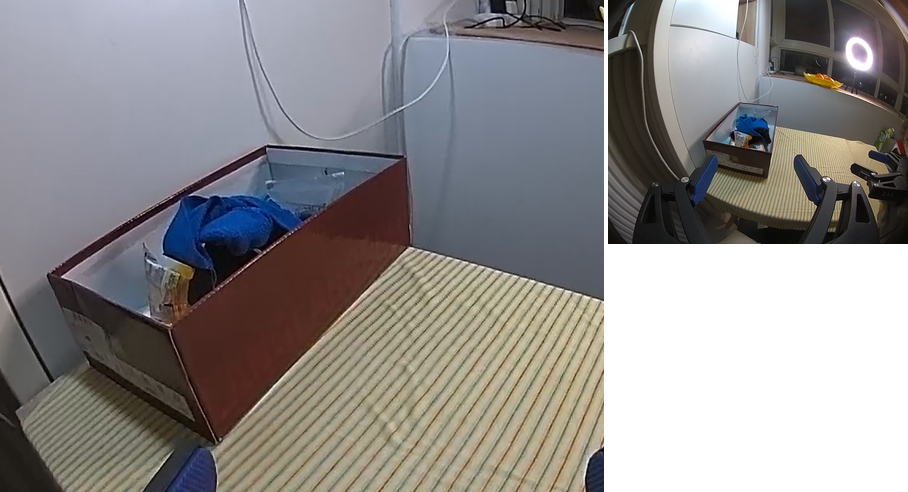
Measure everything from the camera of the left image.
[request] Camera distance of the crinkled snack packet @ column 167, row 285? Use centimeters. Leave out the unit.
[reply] 38
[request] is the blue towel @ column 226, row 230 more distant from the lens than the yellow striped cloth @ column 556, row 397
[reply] Yep.
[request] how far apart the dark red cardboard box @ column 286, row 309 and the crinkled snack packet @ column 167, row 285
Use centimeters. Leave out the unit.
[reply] 10
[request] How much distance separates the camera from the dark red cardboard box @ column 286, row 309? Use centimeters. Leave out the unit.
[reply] 37
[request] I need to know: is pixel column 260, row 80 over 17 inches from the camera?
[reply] Yep.
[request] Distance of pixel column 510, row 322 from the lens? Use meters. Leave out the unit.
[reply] 0.38
